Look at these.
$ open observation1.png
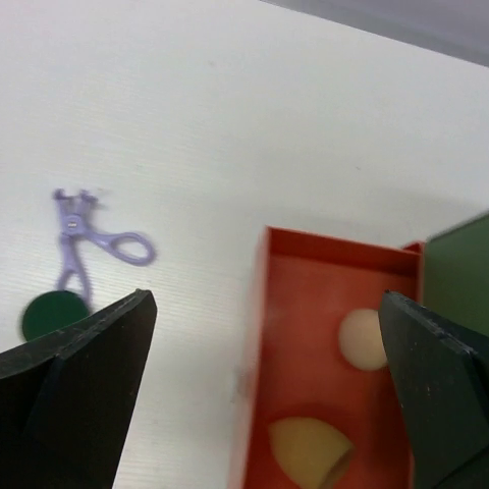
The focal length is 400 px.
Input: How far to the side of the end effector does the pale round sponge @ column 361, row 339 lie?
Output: Right: 6.6 centimeters
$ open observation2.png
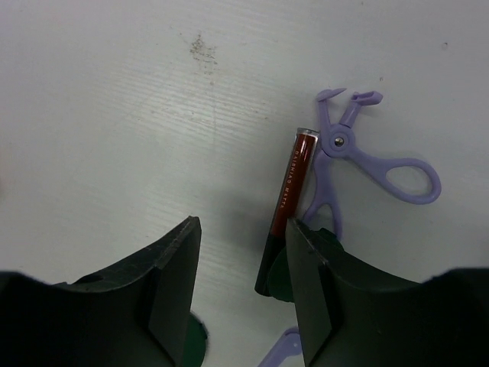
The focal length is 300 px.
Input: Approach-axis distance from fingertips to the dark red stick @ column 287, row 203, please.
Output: Roughly 2.6 centimeters
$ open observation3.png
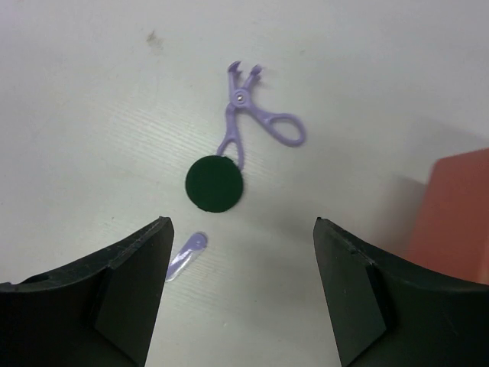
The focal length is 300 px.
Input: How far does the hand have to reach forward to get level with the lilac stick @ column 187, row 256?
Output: Roughly 4.8 centimeters
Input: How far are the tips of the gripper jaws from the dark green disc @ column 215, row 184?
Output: Roughly 12.7 centimeters
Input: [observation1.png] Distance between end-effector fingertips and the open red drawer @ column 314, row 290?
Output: Roughly 15.7 centimeters
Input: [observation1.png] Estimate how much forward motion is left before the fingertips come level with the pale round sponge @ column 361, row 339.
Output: Roughly 4.7 centimeters
